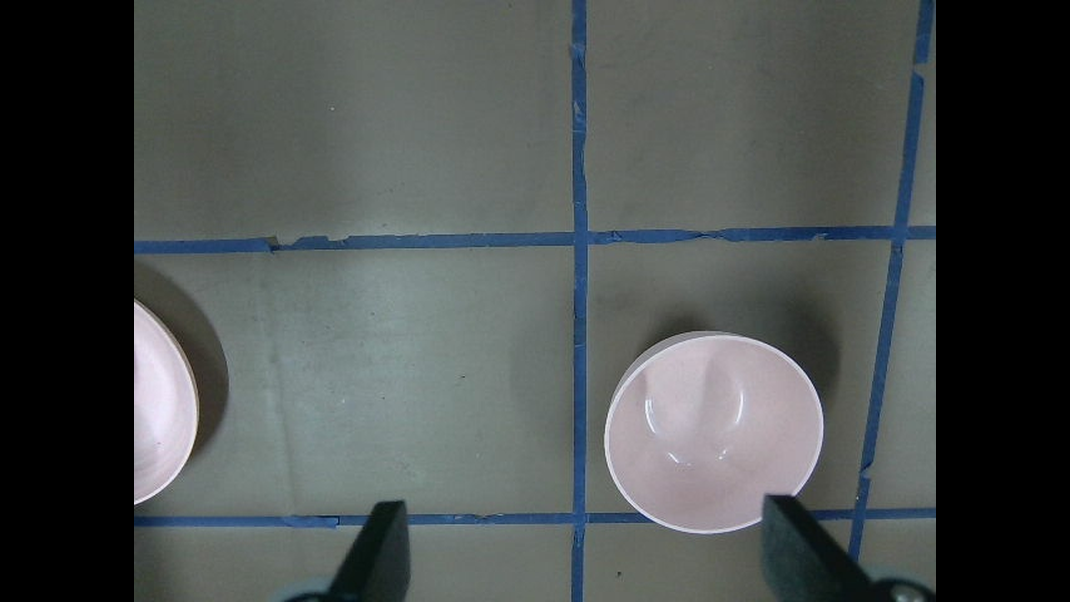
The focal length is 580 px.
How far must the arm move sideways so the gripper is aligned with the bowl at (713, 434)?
128 mm right.
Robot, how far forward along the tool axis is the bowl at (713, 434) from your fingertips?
299 mm.
